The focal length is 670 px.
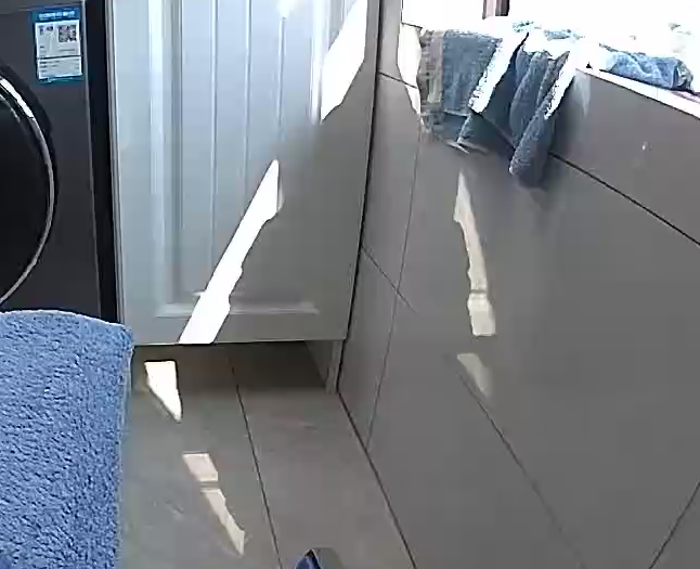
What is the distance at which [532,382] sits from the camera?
0.659 meters

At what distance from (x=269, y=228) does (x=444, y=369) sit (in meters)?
0.395

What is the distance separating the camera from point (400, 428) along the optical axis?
0.995m

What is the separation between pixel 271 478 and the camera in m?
1.034

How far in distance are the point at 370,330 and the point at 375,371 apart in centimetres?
7.1

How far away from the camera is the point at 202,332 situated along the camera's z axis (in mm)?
1139

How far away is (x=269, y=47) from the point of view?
0.960 meters

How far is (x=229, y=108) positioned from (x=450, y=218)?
1.249 ft

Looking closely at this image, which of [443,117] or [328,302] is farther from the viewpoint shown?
[328,302]

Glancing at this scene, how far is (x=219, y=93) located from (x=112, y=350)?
2.013 ft

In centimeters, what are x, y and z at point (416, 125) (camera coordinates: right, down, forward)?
(9.9, -21.8, 90.6)

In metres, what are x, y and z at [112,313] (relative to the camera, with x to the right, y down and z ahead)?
(-0.396, 0.046, 1.069)

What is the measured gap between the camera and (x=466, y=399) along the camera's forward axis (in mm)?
799

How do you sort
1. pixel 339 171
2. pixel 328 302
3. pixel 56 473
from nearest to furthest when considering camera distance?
pixel 56 473 → pixel 339 171 → pixel 328 302

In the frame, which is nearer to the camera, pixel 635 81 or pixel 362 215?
pixel 635 81

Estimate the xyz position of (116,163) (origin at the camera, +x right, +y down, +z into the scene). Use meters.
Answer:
(-0.343, -0.191, 0.960)

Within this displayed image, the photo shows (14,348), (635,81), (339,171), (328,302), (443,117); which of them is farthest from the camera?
(328,302)

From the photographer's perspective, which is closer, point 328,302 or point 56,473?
point 56,473

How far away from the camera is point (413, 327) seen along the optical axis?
952 millimetres

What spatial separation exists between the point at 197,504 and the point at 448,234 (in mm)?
537

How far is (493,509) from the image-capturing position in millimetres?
721

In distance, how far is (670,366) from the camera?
47.3cm

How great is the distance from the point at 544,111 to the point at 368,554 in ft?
2.146
